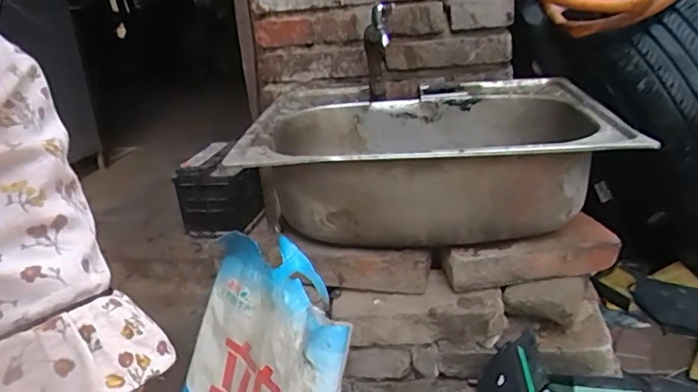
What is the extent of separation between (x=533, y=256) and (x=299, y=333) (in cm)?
35.6

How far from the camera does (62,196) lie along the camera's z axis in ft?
0.89

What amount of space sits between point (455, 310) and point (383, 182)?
8.02 inches

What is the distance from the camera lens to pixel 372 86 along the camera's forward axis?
40.80 inches

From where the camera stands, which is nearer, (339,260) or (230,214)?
(339,260)

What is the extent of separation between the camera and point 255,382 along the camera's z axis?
66.3 centimetres

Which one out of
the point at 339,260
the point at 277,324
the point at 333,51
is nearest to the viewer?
the point at 277,324

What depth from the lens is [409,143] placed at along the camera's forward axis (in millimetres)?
971

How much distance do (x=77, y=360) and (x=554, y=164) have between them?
2.016ft

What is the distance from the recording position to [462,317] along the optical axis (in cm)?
75.2

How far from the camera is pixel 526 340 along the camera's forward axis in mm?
701

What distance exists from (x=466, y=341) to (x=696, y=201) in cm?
49.6

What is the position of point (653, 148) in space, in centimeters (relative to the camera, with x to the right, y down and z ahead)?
(37.6, -5.9, 68.1)

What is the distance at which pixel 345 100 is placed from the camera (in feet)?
3.29

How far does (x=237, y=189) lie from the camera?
1.32 meters

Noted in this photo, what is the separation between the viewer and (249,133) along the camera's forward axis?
0.81 m

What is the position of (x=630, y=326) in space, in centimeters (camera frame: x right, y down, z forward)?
(54.3, 25.2, 106.4)

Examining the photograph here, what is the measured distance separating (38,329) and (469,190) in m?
0.58

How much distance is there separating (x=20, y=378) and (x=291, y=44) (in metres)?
0.91

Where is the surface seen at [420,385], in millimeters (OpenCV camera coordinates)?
(95, 251, 729)

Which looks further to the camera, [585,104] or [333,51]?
[333,51]

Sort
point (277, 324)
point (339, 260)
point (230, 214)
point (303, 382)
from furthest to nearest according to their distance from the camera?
point (230, 214), point (339, 260), point (277, 324), point (303, 382)

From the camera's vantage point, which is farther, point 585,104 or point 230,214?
point 230,214
